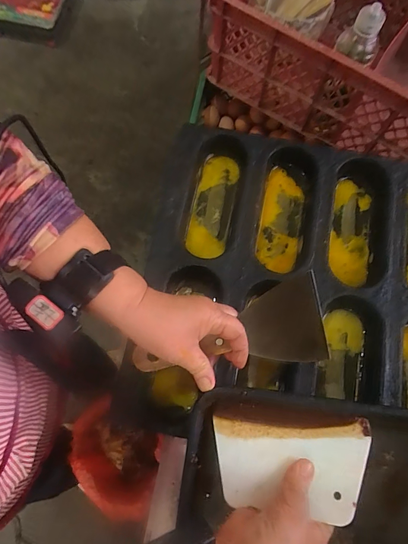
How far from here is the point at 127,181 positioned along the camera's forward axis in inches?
52.68

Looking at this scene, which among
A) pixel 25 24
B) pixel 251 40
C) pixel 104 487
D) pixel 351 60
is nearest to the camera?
pixel 351 60

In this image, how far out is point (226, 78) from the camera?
0.795 m

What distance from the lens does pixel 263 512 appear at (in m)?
0.284

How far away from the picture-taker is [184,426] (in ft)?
1.207

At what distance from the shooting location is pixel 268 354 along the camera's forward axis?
14.02 inches

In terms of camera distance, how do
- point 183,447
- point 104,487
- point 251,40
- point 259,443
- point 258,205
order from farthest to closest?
point 104,487
point 251,40
point 258,205
point 183,447
point 259,443

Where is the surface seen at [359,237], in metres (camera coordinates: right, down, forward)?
(0.215, -0.046, 0.486)

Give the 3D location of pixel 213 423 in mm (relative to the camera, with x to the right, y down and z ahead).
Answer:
(9, 152, 339)

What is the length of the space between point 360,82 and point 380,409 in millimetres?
562

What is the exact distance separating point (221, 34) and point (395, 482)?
80.9cm

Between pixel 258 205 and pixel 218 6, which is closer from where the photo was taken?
pixel 258 205

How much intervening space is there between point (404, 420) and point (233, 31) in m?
0.727

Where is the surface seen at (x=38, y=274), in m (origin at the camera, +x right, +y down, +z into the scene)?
(-0.144, 0.003, 0.303)

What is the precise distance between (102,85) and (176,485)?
1.589 metres

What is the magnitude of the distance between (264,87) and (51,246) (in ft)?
2.092

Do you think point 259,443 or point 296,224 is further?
point 296,224

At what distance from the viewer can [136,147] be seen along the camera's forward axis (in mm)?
1474

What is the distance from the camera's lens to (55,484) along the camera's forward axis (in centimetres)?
87.9

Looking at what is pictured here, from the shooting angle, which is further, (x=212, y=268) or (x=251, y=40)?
(x=251, y=40)

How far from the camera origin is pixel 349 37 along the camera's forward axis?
61.7cm

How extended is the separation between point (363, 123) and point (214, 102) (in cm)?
35.4

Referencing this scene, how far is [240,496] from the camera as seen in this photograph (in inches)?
12.36
